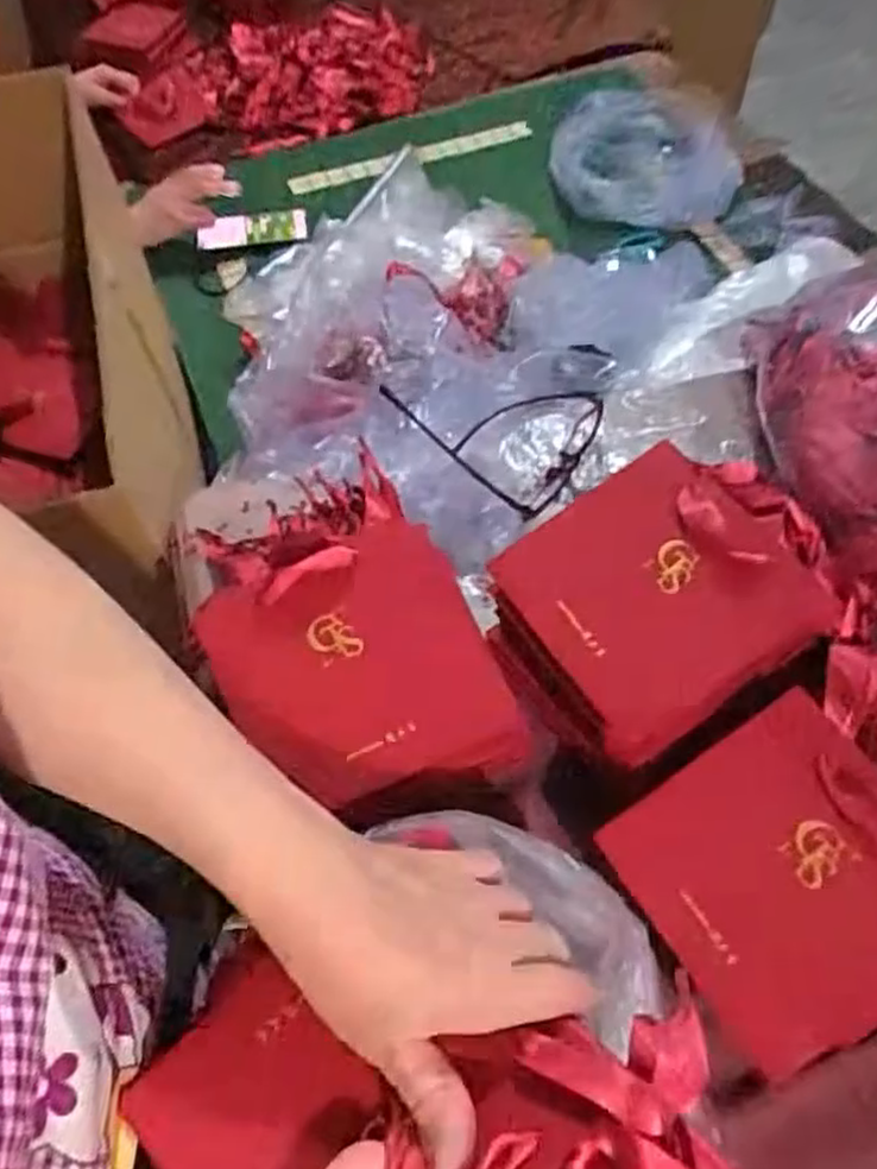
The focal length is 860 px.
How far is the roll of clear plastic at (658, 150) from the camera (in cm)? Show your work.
Opposite edges: (548, 159), (741, 159)
True span ≈ 27.5 cm
Apparent span = 741 - 548 = 193 px
Depth = focal length · true span / apparent span = 860 · 27.5 / 193 = 122.5 cm
